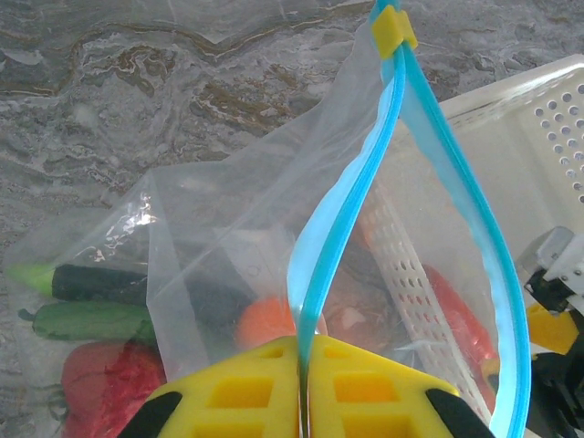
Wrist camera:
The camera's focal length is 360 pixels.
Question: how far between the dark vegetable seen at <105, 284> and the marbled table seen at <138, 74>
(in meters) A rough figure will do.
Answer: 0.18 m

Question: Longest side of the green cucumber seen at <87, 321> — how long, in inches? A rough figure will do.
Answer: 3 in

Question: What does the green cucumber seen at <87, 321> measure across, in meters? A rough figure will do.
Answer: 0.03 m

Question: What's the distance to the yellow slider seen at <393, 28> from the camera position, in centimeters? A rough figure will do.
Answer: 10 cm

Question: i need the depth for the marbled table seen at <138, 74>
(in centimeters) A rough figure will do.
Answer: 32 cm

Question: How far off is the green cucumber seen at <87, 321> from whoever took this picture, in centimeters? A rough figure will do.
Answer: 25 cm

